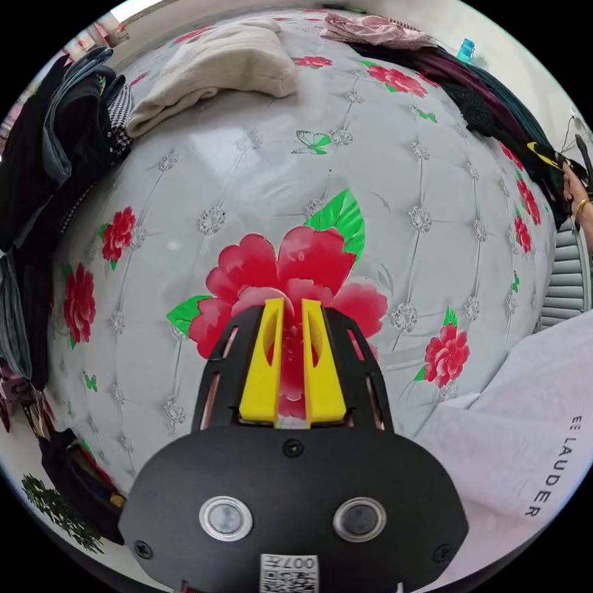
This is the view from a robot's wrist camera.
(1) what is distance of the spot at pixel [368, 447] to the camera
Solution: Roughly 4.4 cm.
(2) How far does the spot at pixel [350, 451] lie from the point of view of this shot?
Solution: Close to 4.4 cm.
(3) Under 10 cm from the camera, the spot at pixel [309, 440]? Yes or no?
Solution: Yes
